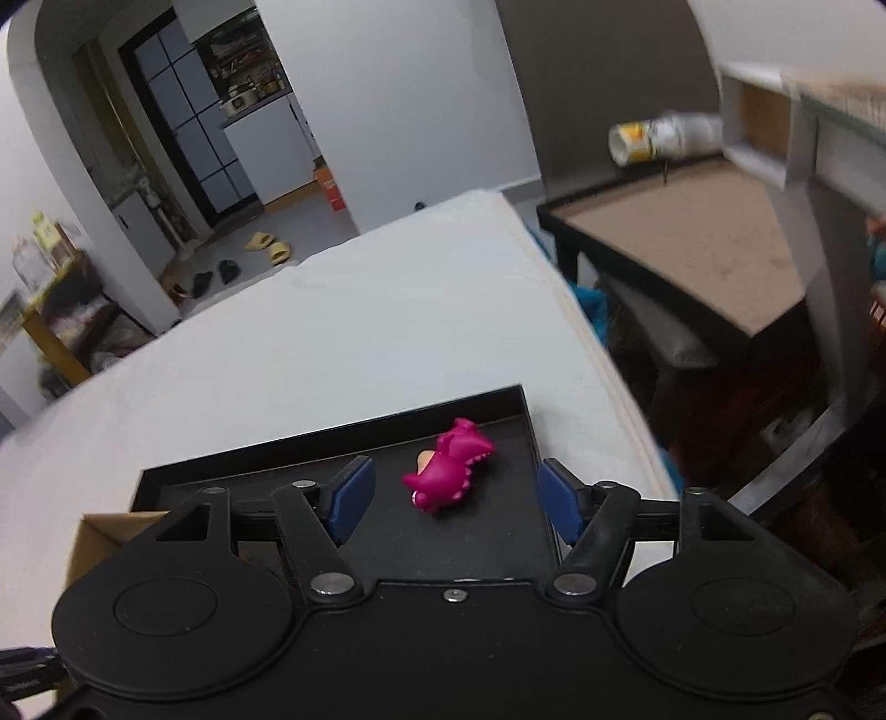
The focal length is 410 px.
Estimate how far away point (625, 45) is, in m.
0.501
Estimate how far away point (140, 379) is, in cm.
57.7
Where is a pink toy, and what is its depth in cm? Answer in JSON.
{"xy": [452, 466], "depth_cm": 25.7}
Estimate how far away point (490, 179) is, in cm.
149.7
